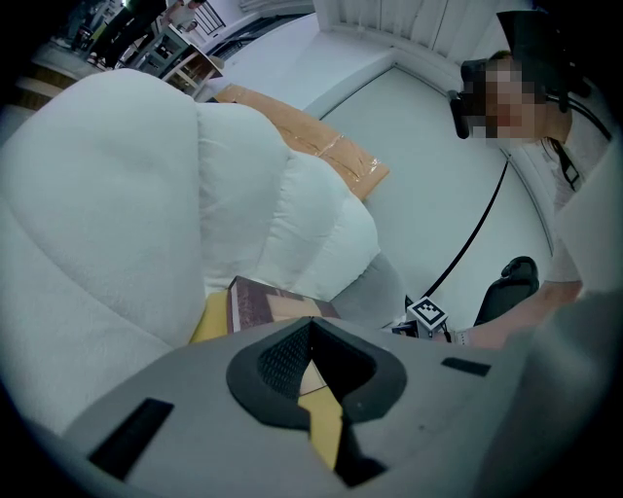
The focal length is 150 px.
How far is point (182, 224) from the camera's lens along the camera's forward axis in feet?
0.351

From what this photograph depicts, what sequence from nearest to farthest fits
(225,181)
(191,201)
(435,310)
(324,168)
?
(191,201), (225,181), (435,310), (324,168)

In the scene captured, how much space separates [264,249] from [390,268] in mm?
436

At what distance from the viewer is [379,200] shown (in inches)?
41.76

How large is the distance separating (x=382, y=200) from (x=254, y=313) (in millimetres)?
1179

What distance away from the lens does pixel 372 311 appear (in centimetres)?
39.9

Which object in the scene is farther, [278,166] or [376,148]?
[376,148]

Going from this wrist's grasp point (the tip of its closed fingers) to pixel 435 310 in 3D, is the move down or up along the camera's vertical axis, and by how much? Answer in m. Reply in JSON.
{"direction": "down", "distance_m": 0.076}

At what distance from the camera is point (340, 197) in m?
0.414

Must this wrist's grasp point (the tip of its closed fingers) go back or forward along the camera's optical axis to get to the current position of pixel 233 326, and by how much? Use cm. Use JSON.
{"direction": "forward", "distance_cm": 4.6}

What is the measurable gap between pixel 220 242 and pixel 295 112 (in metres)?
1.268

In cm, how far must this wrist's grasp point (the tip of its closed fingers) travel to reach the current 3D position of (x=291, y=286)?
28.5

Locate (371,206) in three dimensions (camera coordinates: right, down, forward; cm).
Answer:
(47.6, -32.1, 107.8)

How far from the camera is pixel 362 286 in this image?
0.427m

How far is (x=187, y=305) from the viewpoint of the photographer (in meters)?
0.109

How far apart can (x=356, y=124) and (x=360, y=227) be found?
1.240m

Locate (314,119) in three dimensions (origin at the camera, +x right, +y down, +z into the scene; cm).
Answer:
(3.4, -95.2, 88.1)

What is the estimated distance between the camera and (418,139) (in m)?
0.943

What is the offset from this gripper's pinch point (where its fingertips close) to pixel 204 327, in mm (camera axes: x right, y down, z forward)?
(-132, 40, 28)

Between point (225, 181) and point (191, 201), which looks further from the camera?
point (225, 181)

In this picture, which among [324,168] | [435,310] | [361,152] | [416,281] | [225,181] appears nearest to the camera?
[225,181]

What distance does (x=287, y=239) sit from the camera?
0.327 meters

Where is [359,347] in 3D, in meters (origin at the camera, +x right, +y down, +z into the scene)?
(0.024, 0.049, 0.061)

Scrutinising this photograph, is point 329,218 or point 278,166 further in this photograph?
point 329,218

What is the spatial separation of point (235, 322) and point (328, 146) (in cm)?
107.9

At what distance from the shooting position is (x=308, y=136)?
89.5 cm

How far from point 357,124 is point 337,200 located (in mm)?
1235
